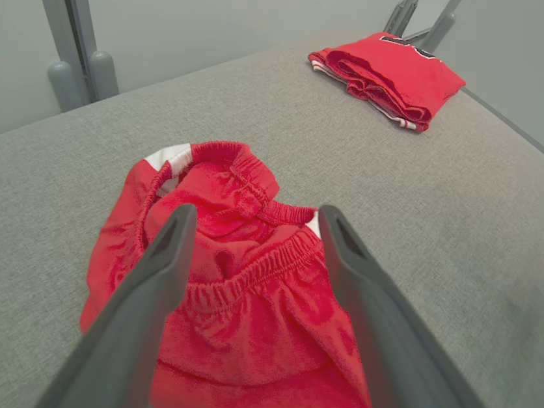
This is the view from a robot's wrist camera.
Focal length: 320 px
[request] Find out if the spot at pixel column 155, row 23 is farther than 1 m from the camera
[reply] No.
